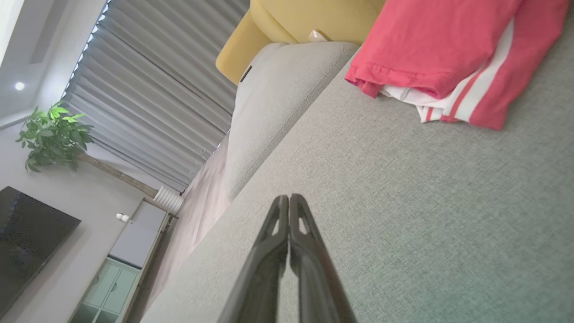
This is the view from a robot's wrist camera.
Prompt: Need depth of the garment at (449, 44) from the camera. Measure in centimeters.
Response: 19 centimeters.

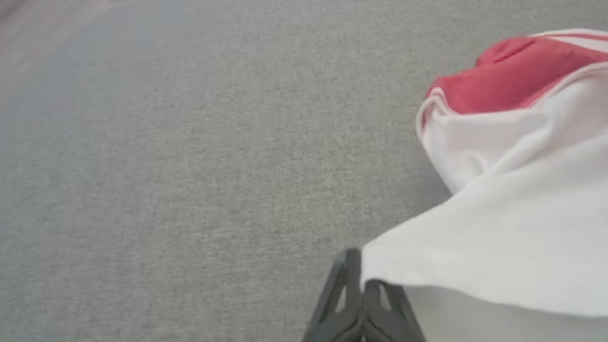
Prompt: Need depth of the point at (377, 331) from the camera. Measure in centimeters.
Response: 7 centimeters.

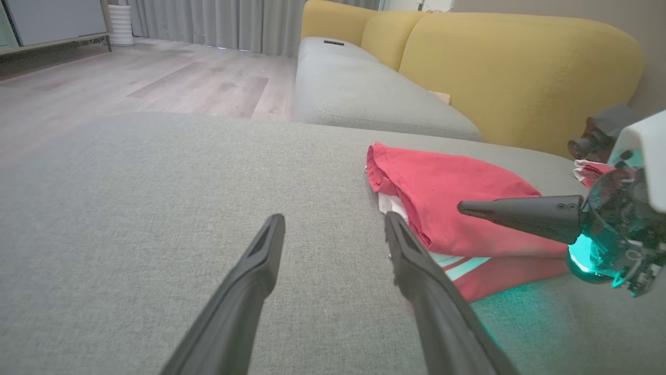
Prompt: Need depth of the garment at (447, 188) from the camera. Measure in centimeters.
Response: 27 centimeters.

